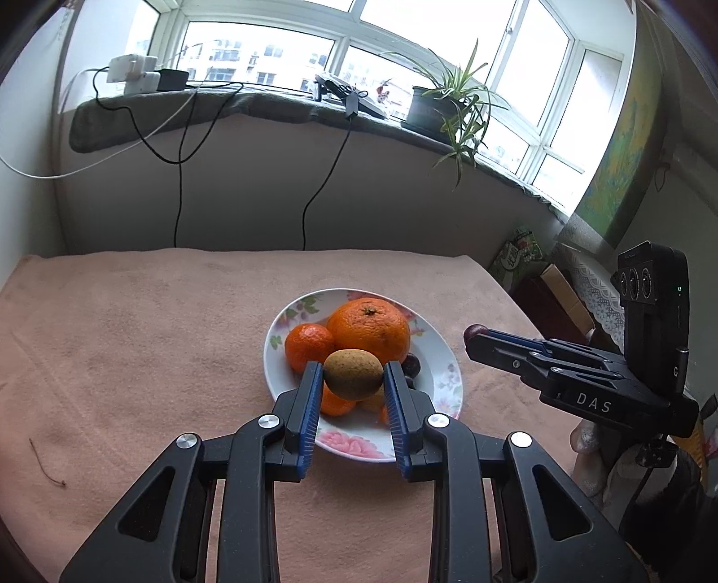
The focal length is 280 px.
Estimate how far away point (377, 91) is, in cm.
94.7
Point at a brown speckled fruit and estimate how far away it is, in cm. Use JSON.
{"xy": [352, 373], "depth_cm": 11.5}
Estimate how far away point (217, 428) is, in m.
0.169
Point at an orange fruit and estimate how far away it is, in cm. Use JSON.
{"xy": [308, 343], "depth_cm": 19.7}
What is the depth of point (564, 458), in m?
0.217
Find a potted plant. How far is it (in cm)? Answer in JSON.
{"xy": [449, 112], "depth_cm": 44.3}
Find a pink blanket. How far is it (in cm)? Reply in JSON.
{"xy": [123, 353], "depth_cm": 17.7}
